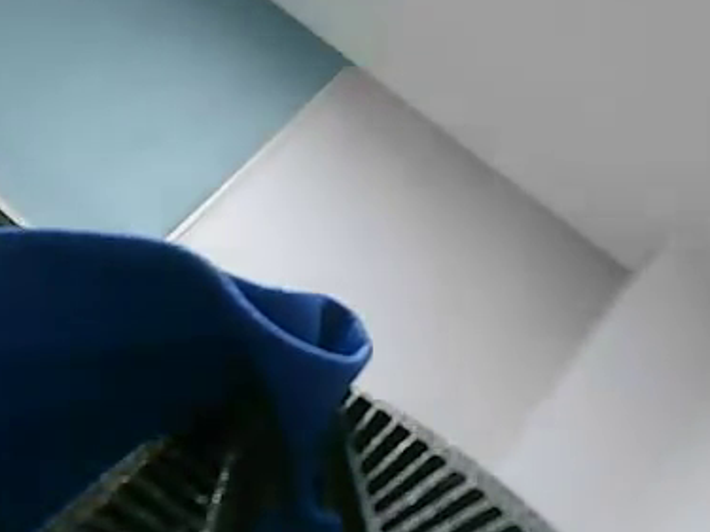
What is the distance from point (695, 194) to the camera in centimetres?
164.8

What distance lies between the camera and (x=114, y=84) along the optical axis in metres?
1.965

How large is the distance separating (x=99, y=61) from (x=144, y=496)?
2.020 metres

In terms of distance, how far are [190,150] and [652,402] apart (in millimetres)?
1121

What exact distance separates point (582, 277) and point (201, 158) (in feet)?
2.971

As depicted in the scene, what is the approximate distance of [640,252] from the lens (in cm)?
189.3

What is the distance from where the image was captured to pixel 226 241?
1868 mm

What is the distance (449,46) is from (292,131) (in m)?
0.419

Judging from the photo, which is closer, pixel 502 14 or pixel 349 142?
pixel 502 14

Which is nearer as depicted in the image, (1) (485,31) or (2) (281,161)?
(1) (485,31)

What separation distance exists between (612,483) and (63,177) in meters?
1.299

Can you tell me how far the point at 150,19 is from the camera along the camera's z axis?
2.026m

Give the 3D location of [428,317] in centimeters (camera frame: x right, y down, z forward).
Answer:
(16.1, 11.1, 187.7)

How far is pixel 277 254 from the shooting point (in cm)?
187.4

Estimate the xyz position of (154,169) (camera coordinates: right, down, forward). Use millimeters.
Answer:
(-449, -216, 1921)

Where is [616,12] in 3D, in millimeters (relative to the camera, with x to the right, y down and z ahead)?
(441, -429, 1439)

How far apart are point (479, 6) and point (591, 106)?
288 mm

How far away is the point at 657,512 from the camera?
1567mm

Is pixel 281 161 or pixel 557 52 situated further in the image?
pixel 281 161

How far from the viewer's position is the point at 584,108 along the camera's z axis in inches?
65.24

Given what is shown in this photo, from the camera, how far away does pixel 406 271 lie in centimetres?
190.3
